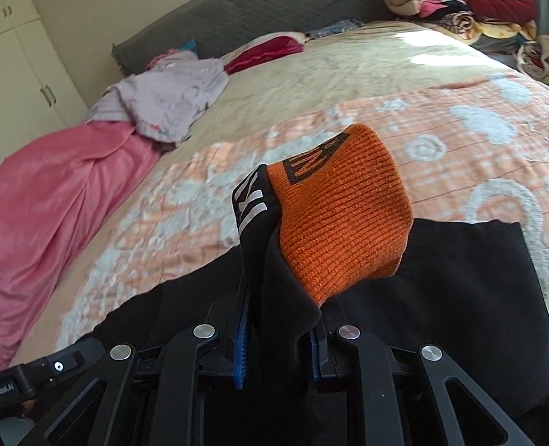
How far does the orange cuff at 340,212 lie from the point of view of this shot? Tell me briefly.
In this image, the depth of the orange cuff at 340,212 is roughly 8.0 centimeters.
